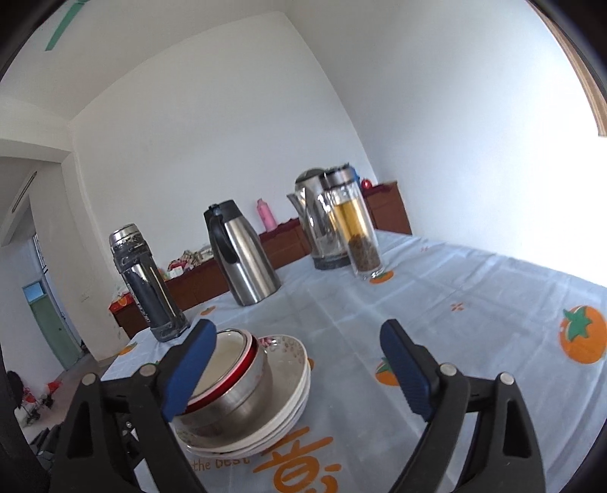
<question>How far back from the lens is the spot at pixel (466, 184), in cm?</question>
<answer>approximately 134.0 cm</answer>
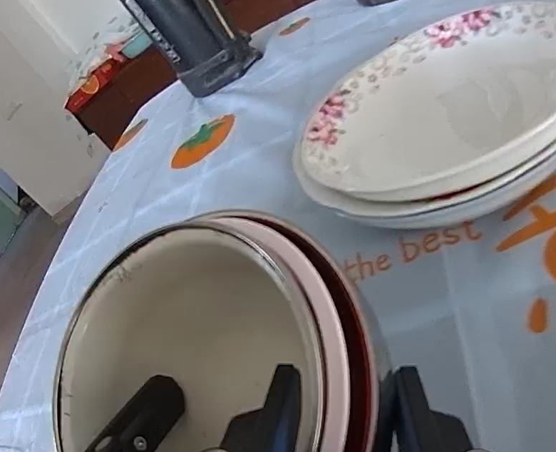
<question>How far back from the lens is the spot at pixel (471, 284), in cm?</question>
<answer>approximately 17.4 cm</answer>
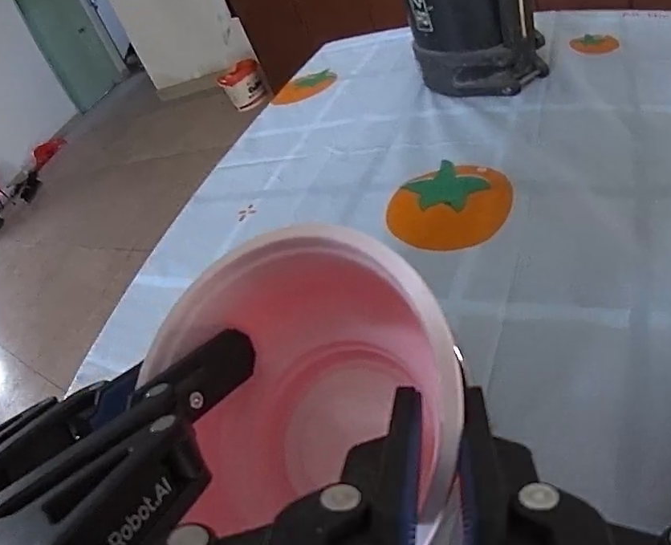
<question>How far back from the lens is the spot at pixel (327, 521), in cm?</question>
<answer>approximately 7.2 cm</answer>
